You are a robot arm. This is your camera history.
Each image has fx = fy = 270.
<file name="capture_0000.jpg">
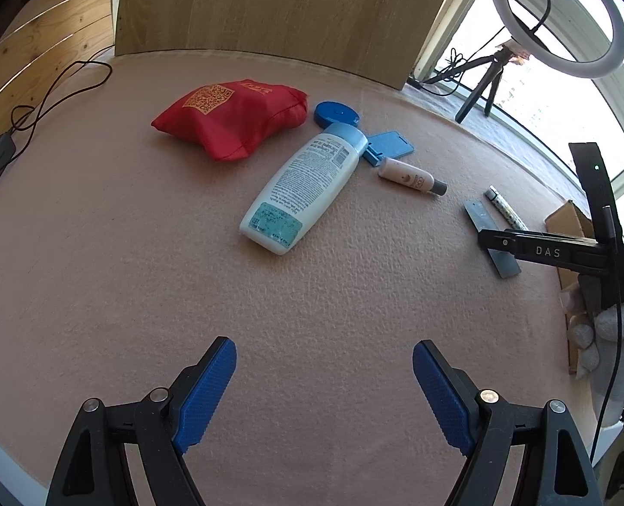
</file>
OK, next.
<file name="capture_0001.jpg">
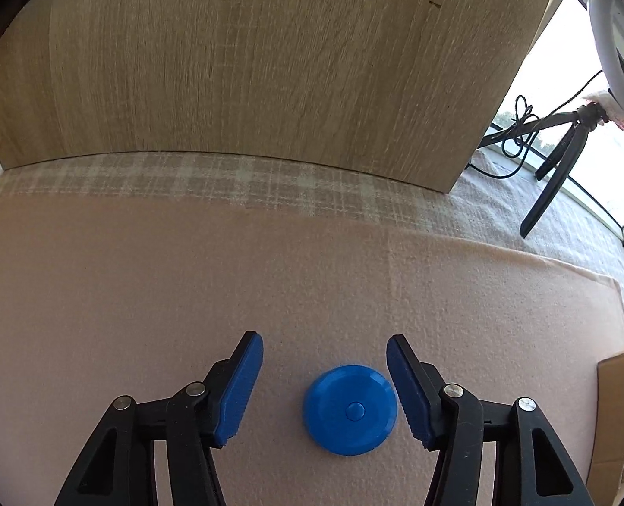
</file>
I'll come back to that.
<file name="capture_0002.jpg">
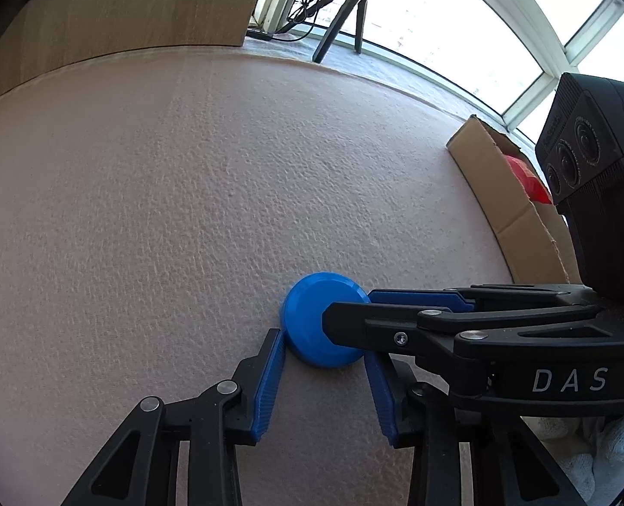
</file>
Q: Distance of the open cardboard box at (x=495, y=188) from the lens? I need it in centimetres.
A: 24.6 cm
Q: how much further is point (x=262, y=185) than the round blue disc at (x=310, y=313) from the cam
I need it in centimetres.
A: 4.6 cm
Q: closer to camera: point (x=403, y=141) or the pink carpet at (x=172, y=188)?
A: the pink carpet at (x=172, y=188)
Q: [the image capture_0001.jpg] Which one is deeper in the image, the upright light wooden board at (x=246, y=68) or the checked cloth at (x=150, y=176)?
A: the checked cloth
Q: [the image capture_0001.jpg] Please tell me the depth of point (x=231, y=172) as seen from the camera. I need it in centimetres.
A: 18.3 cm
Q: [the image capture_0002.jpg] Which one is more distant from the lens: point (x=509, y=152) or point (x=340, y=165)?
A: point (x=509, y=152)
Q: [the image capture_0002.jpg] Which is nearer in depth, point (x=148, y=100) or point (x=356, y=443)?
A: point (x=356, y=443)
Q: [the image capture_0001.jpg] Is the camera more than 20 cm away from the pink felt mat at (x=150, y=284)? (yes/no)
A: no
